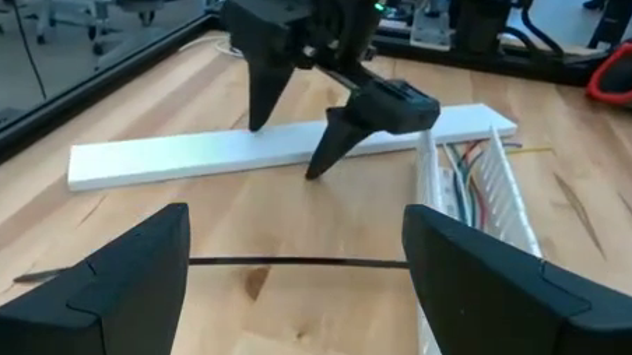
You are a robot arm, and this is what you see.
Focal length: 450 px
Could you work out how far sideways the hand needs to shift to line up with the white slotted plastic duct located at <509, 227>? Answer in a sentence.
To line the gripper up with the white slotted plastic duct located at <509, 227>, it needs to move 14.9 centimeters right.

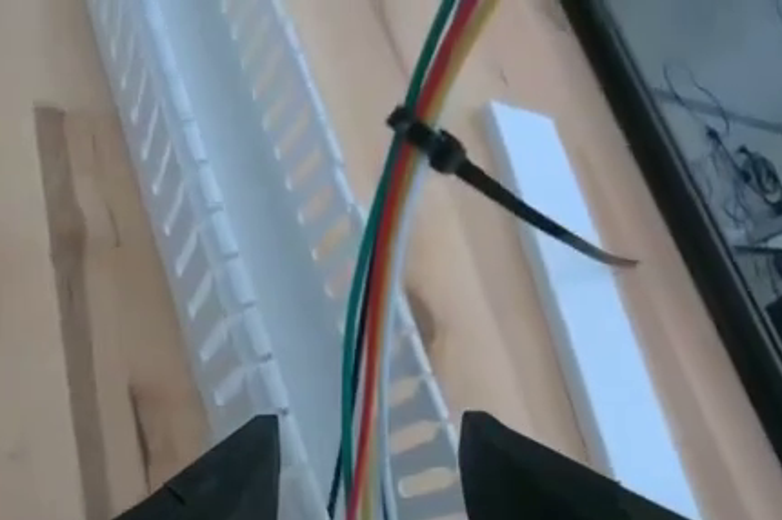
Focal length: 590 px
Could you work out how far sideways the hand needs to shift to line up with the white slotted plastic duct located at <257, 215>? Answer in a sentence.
To line the gripper up with the white slotted plastic duct located at <257, 215>, it needs to move 3.2 centimeters left.

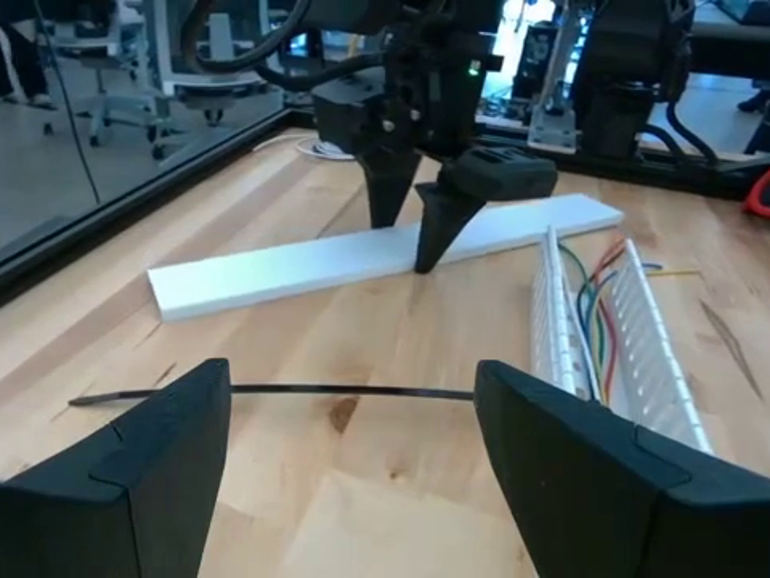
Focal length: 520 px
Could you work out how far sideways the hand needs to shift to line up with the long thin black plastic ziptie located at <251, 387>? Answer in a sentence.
To line the gripper up with the long thin black plastic ziptie located at <251, 387>, it needs to move 4.2 centimeters left.

